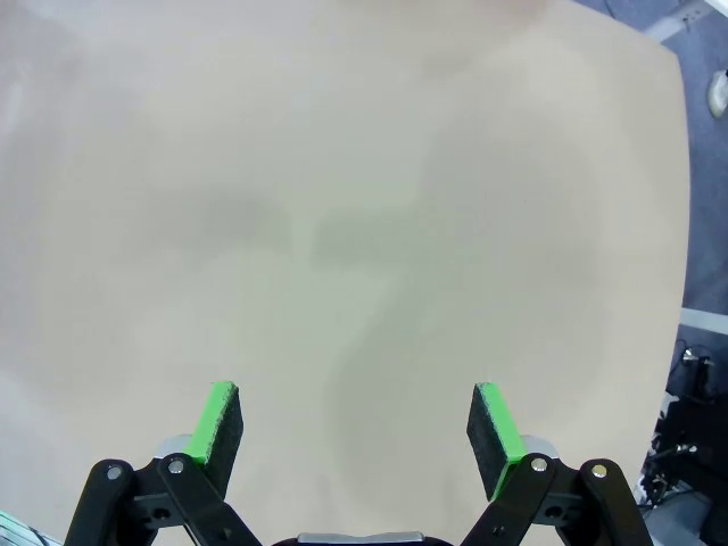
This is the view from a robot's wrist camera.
Q: Does the spot at pixel x=110, y=390 sit beyond the 160 mm mark from the camera? Return a boolean.
A: true
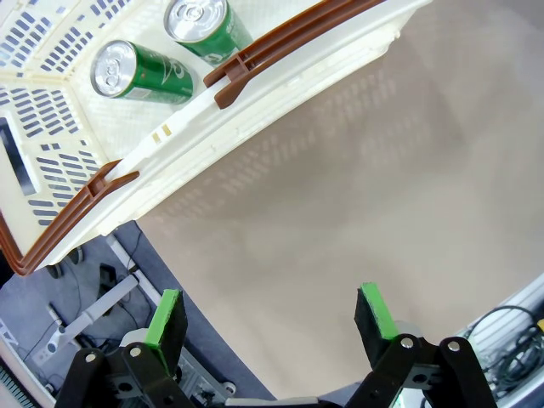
Q: Does the spot at pixel x=450, y=256 sit beyond the 210 mm mark from the camera? Return a boolean.
A: true
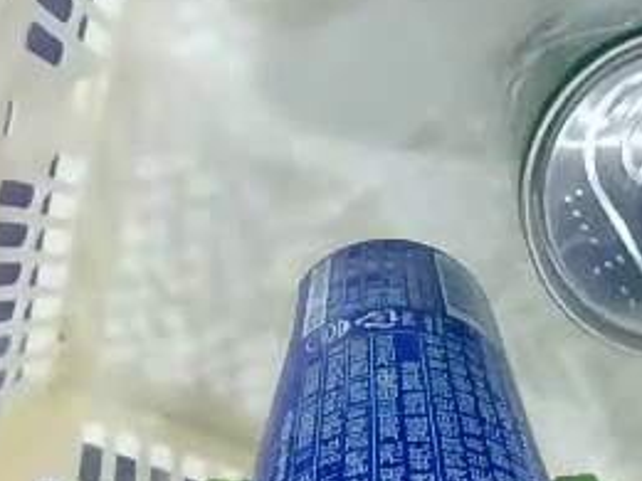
Q: Does the spot at pixel x=346, y=309 sit beyond the 100 mm mark from the camera? Return a boolean.
A: true
